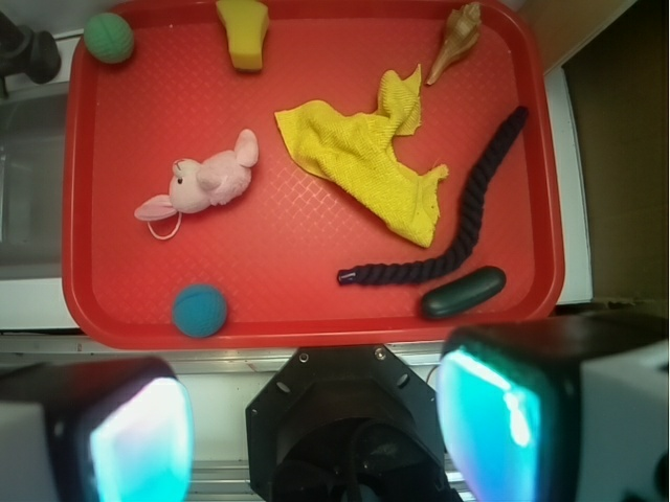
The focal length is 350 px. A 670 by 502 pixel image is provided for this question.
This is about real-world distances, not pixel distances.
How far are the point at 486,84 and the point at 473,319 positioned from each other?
0.204 m

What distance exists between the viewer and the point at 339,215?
280 mm

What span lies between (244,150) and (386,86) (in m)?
0.120

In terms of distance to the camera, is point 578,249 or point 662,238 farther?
point 578,249

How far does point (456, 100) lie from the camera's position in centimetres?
29.1

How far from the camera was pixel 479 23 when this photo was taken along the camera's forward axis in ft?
0.905

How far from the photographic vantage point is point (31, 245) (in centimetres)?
27.8

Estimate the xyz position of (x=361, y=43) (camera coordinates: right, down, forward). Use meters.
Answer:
(0.038, -0.184, 0.291)

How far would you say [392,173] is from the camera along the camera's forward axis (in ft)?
0.821

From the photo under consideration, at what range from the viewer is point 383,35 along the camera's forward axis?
292mm

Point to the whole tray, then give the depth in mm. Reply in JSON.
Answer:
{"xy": [304, 303], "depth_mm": 276}

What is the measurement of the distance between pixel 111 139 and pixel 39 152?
0.232 feet

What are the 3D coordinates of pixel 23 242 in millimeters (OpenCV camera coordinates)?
(-253, -12, 278)

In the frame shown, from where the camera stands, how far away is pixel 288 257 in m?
0.278

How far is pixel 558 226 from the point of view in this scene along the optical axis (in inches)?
10.83

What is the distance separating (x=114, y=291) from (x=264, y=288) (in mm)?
122

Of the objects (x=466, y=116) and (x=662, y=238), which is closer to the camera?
(x=662, y=238)
